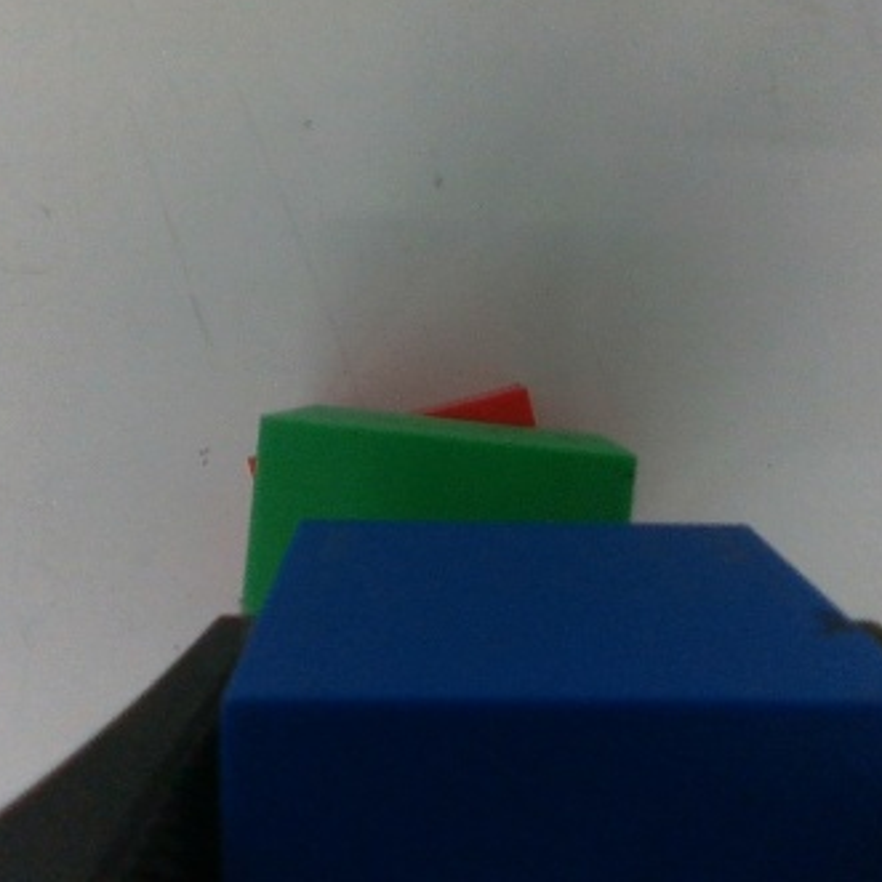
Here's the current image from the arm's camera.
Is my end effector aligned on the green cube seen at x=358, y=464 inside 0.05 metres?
yes
